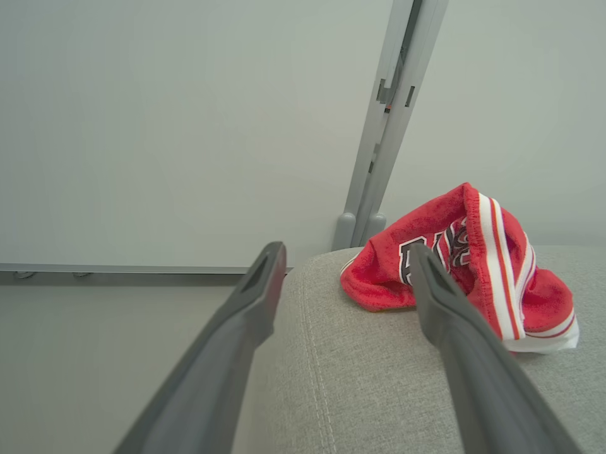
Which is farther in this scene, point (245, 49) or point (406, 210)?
point (406, 210)

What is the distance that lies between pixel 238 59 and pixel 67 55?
9.10 inches

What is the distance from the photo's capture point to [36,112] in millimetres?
484

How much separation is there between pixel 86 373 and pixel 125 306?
152 millimetres

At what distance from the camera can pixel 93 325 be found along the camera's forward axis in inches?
24.96

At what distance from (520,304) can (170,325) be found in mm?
634

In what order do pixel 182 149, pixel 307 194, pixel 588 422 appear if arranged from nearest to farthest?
1. pixel 588 422
2. pixel 182 149
3. pixel 307 194

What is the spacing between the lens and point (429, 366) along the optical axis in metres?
0.238

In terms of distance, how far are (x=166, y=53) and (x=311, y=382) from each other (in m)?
0.474

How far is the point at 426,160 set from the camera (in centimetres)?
59.8

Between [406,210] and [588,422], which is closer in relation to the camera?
[588,422]

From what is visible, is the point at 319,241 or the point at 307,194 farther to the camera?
the point at 319,241

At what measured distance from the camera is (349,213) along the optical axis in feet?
2.114

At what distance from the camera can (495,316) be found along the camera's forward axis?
19.4 centimetres

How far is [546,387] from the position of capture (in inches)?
8.63

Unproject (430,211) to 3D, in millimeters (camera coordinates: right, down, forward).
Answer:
(113, -13, 263)

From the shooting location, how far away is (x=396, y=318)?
0.912 ft

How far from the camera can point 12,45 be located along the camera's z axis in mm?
431

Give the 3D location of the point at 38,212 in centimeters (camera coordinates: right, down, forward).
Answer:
(-46.6, -2.5, 57.9)

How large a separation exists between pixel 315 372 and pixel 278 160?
15.70 inches

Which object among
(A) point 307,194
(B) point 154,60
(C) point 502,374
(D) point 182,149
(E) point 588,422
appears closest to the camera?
(C) point 502,374

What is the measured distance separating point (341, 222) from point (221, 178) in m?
0.253

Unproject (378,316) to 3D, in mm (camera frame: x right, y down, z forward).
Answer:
(70, 84, 281)
